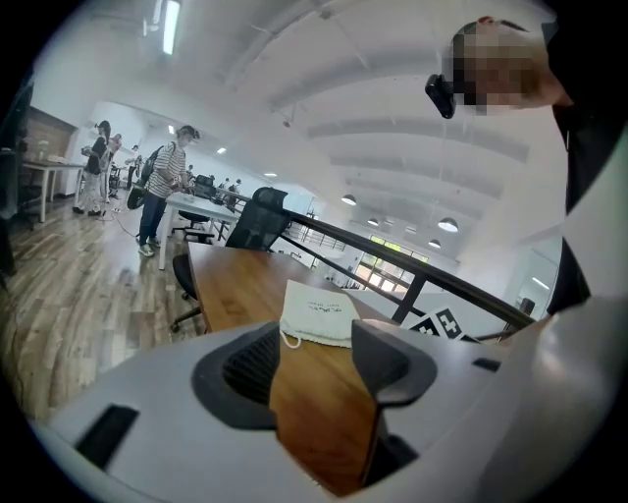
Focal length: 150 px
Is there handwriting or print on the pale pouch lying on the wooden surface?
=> Yes, there is dark writing on the pouch.
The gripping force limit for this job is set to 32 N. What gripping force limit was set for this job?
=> 32 N
Camera-to-spot at pixel (194, 224) range? Reply in plain English.
=> The spot at pixel (194, 224) appears at a camera distance of 2.36 m.
From where this photo was taken, how far away is the spot at pixel (339, 134)? Reply in plain English.
=> The depth at the spot at pixel (339, 134) is 3.54 m.
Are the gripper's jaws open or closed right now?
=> They are open.
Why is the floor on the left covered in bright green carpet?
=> It isn't; it's wood-look planks.
What is the distance between the camera and the bag at (319, 313)? Reply in plain English.
=> Measured from the camera, the bag at (319, 313) is 0.44 m away.
